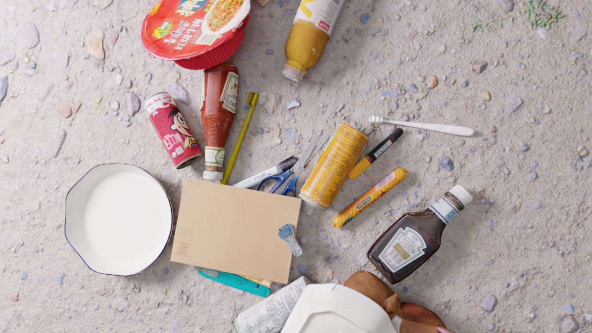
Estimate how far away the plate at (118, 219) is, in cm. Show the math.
Edges: (116, 162), (116, 275)
Actual span across the view ≈ 20.6 cm
Span in pixels = 275 − 162 = 113 px
Focal length ≈ 420 px
Depth = focal length × actual span ÷ span in pixels = 420 × 20.6 ÷ 113 = 76.6 cm
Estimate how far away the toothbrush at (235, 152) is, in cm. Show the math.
Edges: (255, 92), (221, 183)
Actual span across the view ≈ 17.5 cm
Span in pixels = √((255 − 221)² + (183 − 92)²) = 97 px
Depth = focal length × actual span ÷ span in pixels = 420 × 17.5 ÷ 97 = 75.8 cm
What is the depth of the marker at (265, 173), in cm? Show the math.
Edges: (239, 187), (296, 159)
Actual span across the view ≈ 11.4 cm
Span in pixels = √((296 − 239)² + (187 − 159)²) = 64 px
Depth = focal length × actual span ÷ span in pixels = 420 × 11.4 ÷ 64 = 74.8 cm
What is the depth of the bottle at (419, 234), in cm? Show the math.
Edges: (378, 270), (468, 192)
Actual span across the view ≈ 20.1 cm
Span in pixels = √((468 − 378)² + (270 − 192)²) = 119 px
Depth = focal length × actual span ÷ span in pixels = 420 × 20.1 ÷ 119 = 70.9 cm
